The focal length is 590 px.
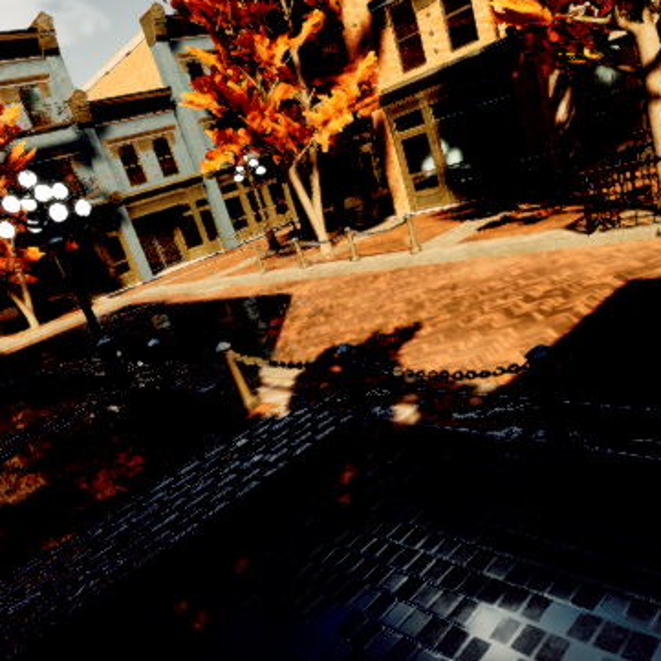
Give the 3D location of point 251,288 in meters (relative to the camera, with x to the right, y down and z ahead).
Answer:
(-2.27, -1.17, 16.97)

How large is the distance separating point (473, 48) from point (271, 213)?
58.4 ft

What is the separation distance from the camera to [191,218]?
30132 millimetres

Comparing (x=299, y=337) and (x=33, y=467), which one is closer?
(x=33, y=467)

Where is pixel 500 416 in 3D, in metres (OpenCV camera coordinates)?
(1.46, 0.75, 5.01)

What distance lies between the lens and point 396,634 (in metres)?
3.08

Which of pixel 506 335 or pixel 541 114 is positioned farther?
pixel 541 114

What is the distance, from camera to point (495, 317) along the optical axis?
7.98 meters

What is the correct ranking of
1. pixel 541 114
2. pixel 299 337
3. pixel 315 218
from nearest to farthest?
pixel 299 337
pixel 541 114
pixel 315 218

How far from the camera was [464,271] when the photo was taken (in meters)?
11.0

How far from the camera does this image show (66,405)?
1000 cm

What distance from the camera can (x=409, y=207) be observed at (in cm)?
2029

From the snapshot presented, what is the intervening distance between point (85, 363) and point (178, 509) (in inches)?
381

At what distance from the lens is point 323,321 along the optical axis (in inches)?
422

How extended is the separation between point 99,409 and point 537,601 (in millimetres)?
7816

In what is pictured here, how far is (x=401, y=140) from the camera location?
19680mm

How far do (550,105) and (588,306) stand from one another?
35.1 ft

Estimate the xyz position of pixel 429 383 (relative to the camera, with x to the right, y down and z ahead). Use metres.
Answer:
(1.03, 0.57, 6.13)

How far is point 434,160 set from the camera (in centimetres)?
1892

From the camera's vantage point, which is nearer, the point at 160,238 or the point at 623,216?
the point at 623,216

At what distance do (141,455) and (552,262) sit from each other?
7035 mm

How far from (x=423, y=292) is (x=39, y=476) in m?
6.74

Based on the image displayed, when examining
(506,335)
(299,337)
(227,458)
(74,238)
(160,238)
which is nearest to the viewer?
(227,458)
